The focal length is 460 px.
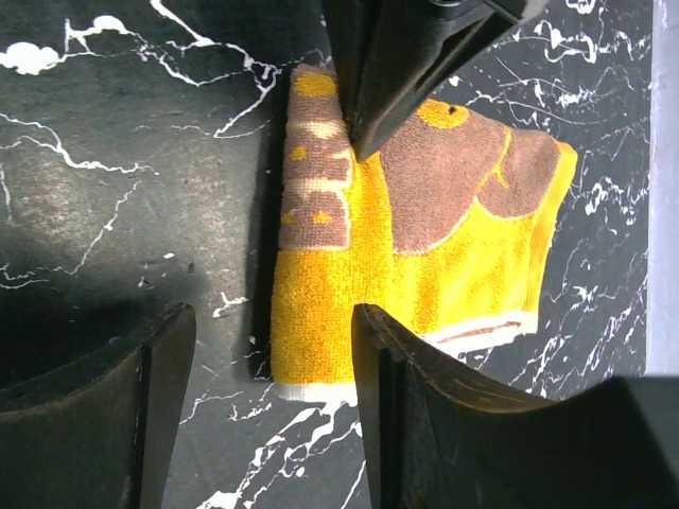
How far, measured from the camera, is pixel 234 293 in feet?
0.576

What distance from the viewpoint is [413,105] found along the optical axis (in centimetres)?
18.1

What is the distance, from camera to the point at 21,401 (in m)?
0.064

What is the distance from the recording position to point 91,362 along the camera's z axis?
0.088m

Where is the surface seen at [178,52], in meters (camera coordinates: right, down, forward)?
(-0.055, -0.069, 0.152)

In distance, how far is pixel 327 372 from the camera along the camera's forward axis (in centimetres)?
17.5

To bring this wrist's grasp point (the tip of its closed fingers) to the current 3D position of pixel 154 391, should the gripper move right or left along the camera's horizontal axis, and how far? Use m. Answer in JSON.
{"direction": "left", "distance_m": 0.019}

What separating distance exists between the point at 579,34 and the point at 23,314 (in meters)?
0.431

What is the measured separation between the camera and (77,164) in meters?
0.132

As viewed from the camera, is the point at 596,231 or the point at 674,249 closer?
the point at 596,231

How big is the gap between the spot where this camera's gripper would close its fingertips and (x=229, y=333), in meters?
0.037

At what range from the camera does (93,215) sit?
0.137 metres

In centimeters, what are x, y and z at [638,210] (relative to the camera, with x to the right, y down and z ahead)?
(33.6, -5.0, 55.0)

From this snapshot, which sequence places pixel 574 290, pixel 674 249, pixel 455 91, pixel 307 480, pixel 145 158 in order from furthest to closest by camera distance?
1. pixel 674 249
2. pixel 574 290
3. pixel 455 91
4. pixel 307 480
5. pixel 145 158

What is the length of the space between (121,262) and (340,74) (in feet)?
0.332

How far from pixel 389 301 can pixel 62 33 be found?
14.7 cm

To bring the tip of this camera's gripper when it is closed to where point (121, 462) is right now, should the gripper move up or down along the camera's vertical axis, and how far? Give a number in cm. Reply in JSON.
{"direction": "down", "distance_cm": 1.8}

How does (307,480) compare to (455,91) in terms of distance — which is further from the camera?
(455,91)

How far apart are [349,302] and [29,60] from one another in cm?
13.1

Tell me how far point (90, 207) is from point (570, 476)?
5.47 inches

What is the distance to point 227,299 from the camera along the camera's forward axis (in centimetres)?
17.3

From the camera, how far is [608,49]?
17.11 inches

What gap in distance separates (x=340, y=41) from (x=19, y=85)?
3.93 inches

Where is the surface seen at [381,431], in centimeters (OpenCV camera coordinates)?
(0.9, 3.9, 10.3)

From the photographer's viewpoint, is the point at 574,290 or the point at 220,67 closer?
the point at 220,67

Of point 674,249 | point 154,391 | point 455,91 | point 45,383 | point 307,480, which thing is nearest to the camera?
point 45,383

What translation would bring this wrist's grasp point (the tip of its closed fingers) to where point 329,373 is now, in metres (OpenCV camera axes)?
(0.018, 0.027, 0.027)
